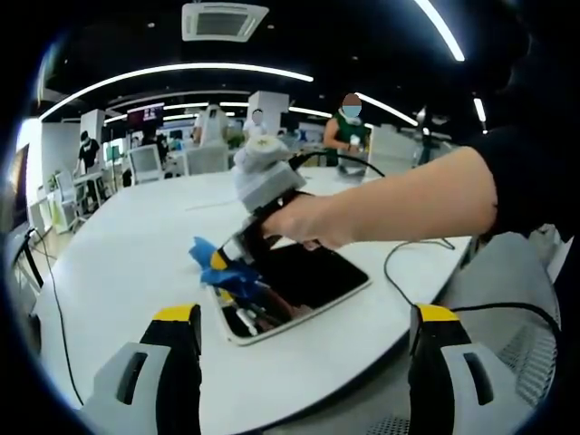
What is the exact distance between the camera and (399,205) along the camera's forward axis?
0.135m

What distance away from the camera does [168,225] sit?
16.55 inches

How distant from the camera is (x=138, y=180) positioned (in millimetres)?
1580

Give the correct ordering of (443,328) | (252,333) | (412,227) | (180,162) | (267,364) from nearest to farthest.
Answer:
(443,328) → (412,227) → (267,364) → (252,333) → (180,162)

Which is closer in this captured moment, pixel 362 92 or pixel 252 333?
pixel 252 333

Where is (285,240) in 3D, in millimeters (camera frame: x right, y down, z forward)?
(-34, 40, 405)

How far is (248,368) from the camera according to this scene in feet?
0.503

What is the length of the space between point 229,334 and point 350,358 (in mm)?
142

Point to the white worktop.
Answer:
[118,263]

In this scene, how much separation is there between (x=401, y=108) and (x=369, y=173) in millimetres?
4605

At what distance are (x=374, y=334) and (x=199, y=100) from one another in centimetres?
657.2

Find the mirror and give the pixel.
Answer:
[304,281]

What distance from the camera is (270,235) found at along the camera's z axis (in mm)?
211

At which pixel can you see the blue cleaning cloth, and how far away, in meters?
(222, 275), 0.259 meters

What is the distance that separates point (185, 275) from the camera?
10.61 inches

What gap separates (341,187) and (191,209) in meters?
0.674

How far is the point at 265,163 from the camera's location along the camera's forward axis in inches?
7.58

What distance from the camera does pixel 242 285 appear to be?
0.261 meters

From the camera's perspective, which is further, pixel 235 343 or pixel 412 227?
pixel 235 343

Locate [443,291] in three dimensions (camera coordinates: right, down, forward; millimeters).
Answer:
(271, 133, 276)
